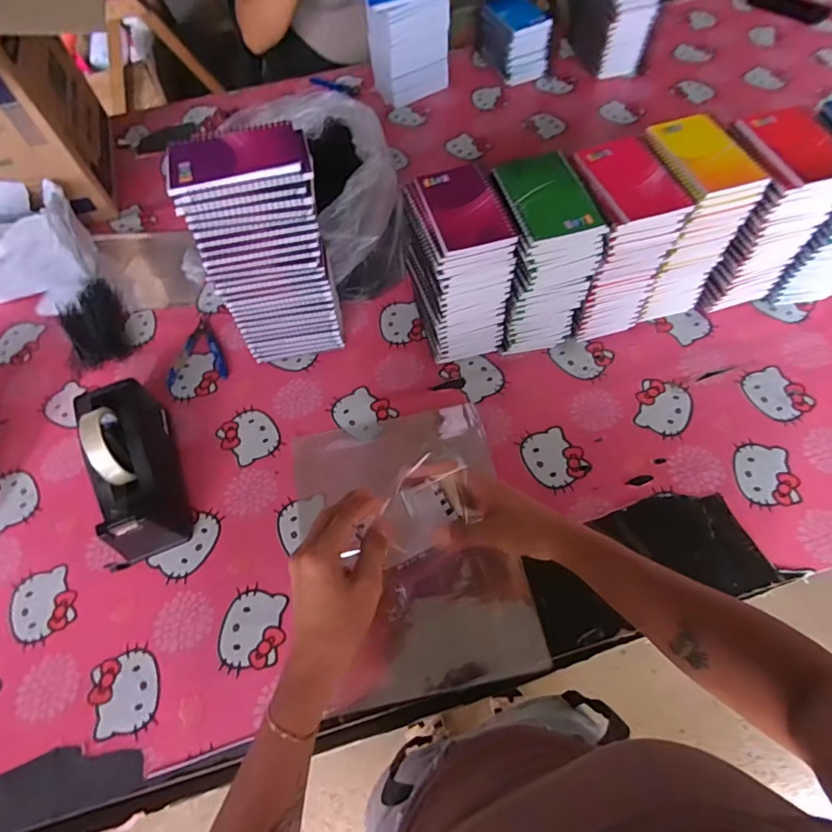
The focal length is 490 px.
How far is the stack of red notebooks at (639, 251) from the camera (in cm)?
63.7
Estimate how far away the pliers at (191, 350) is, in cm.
72.8
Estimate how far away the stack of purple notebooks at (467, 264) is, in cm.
63.2
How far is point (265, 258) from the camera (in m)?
0.578
